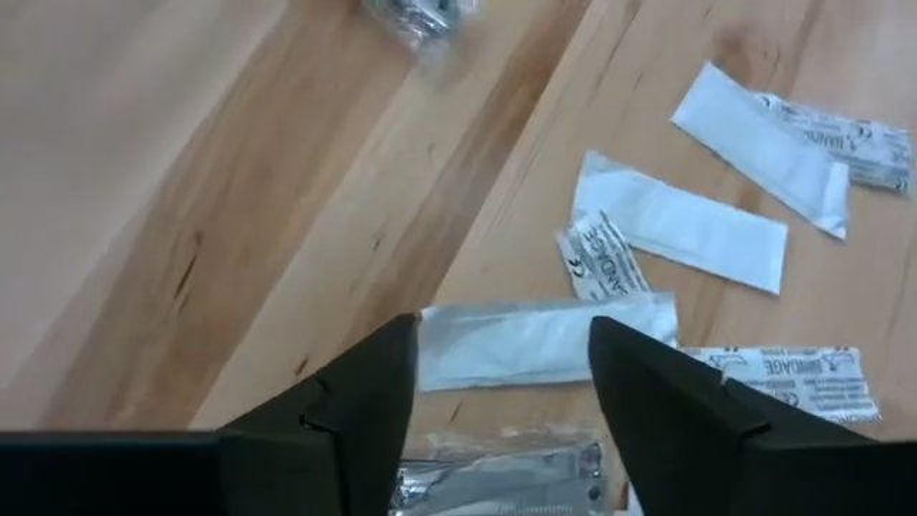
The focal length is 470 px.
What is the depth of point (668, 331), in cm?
16.1
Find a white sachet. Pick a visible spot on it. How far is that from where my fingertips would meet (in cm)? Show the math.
Where the fingertips would meet: at (504, 343), depth ≈ 11.0 cm
White sachet: at (510, 343), depth ≈ 15.1 cm
Ahead = object depth - fingertip depth = 15.1 - 11.0 = 4.1 cm
Right of the fingertips ≈ 0.6 cm
Down from the fingertips ≈ 0.7 cm
Distance = √(ahead² + right² + down²) = √(4.1² + 0.6² + 0.7²) = 4.2 cm
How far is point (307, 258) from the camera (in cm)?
14.2
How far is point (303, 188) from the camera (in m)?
0.144
